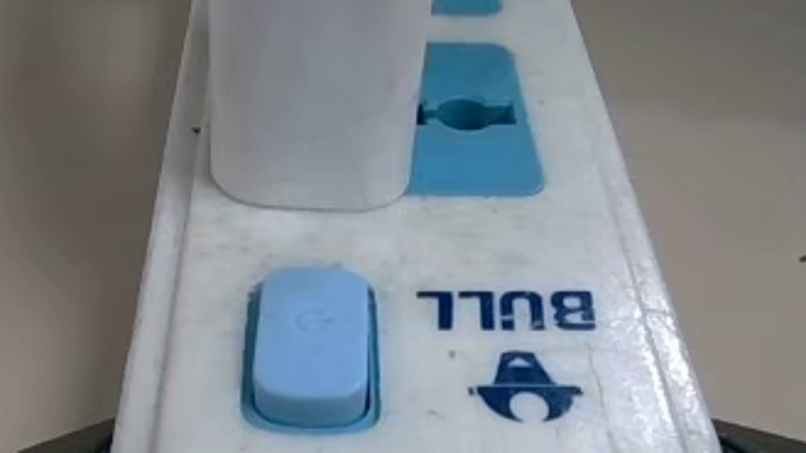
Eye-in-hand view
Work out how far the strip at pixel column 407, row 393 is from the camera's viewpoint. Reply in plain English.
Looks like 9 centimeters.
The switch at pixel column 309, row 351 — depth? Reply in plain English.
It's roughly 9 centimeters from the lens.
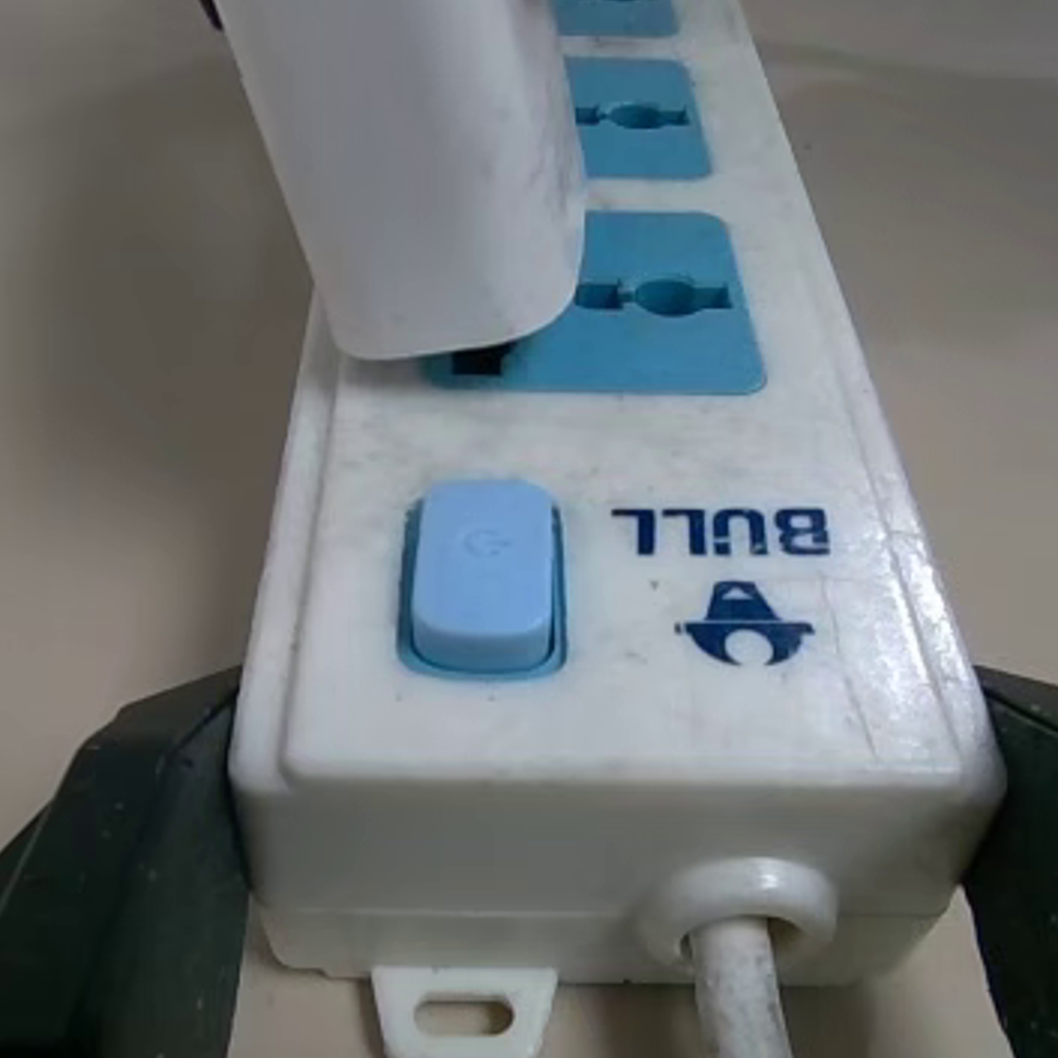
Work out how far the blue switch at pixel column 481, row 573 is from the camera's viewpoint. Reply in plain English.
Looks like 9 centimeters.
